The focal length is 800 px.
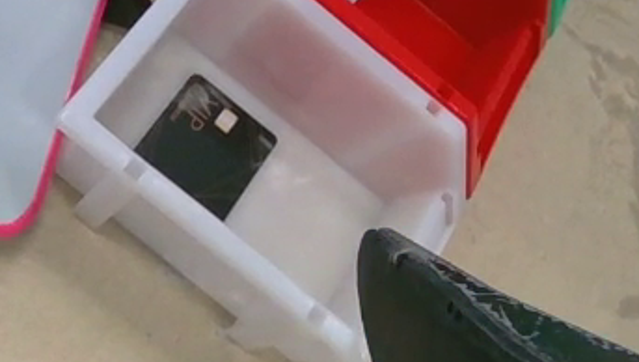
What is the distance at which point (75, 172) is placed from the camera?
1.151 ft

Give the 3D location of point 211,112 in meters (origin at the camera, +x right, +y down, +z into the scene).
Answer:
(-0.055, -0.034, 0.398)

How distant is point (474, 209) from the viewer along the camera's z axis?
46.4 cm

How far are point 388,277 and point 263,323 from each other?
225mm

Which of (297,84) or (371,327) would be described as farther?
(297,84)

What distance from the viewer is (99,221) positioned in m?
0.344

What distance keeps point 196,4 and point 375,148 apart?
111 mm

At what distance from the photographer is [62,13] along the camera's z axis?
1.090 feet

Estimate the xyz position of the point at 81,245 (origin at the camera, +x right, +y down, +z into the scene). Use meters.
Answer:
(-0.108, 0.030, 0.353)

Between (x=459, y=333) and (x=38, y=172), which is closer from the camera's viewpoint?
(x=459, y=333)

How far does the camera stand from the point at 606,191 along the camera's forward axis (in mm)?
515

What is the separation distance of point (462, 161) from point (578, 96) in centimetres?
17.1

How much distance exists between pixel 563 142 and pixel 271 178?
0.643 ft

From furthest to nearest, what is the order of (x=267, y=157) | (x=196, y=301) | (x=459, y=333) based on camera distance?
(x=267, y=157) → (x=196, y=301) → (x=459, y=333)

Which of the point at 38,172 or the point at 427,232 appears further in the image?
the point at 427,232

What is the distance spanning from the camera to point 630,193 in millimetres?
524

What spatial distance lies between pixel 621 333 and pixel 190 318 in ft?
0.828

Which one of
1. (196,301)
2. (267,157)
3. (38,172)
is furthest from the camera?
(267,157)

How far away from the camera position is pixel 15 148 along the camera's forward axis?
312 mm

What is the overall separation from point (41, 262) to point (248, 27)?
143 millimetres

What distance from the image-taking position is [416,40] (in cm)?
47.3

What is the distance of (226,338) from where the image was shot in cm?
37.6

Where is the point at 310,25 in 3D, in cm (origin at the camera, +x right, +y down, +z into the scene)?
(-0.5, -6.8, 35.3)
